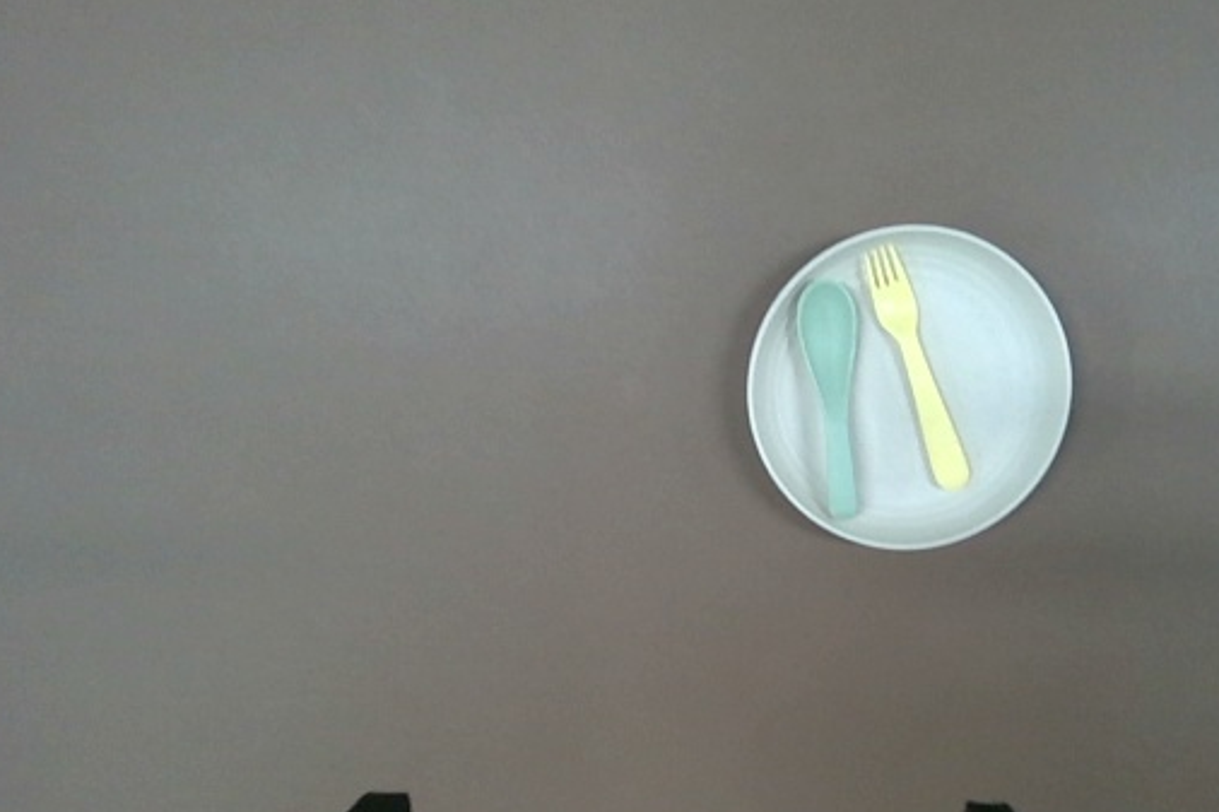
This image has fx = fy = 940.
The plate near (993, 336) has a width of 19.2 cm.
